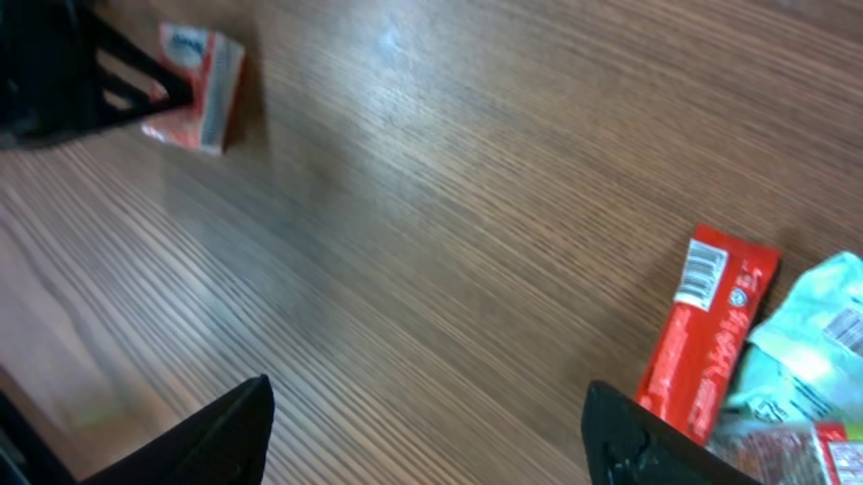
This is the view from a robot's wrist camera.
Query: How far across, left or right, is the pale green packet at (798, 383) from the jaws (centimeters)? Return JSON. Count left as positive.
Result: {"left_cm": -14.9}
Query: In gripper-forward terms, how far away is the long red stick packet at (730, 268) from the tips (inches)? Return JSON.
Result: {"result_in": 3.9}
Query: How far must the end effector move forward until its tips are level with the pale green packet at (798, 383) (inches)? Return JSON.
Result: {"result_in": 2.5}
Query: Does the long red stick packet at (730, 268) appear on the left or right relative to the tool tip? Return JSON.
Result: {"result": "right"}
